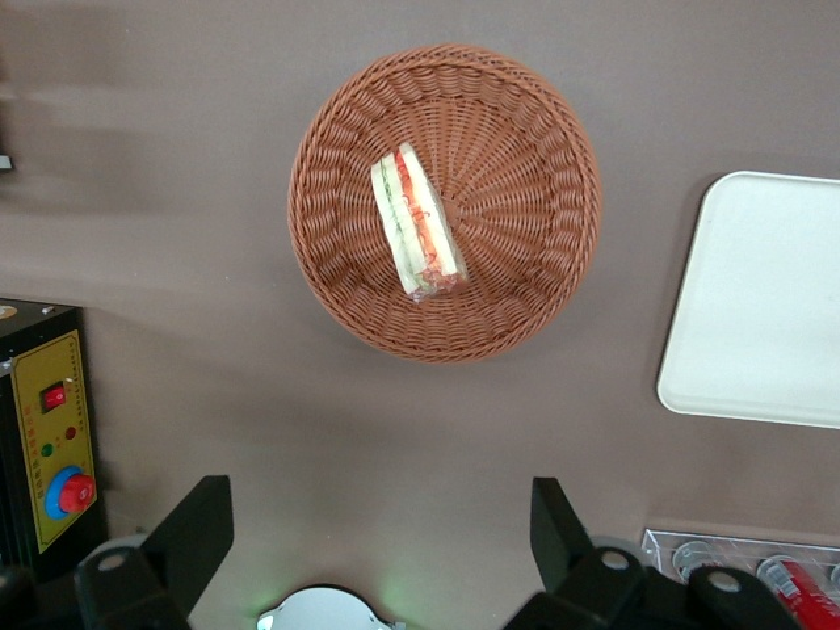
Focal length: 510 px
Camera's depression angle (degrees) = 73
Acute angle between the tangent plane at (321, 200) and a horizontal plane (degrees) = 61
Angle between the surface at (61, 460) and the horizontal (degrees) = 90
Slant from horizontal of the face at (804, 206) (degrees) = 1
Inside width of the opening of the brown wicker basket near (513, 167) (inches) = 11
